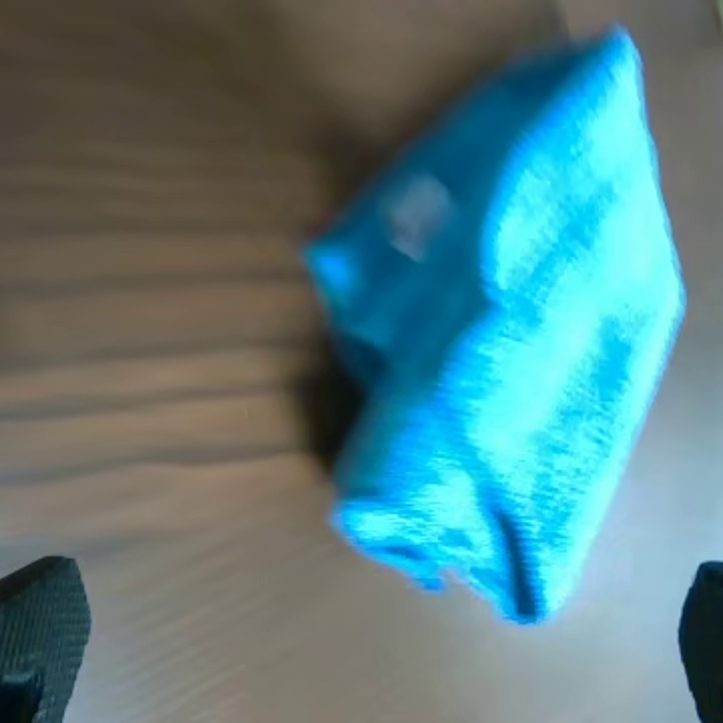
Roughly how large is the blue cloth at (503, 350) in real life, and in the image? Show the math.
Real size ≈ 16.3 cm
Edges: (477, 91), (530, 620)
Apparent size = √((530 − 477)² + (620 − 91)²) = 532 px
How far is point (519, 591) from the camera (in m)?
0.183
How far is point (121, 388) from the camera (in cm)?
14.7
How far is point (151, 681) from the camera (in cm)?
16.0
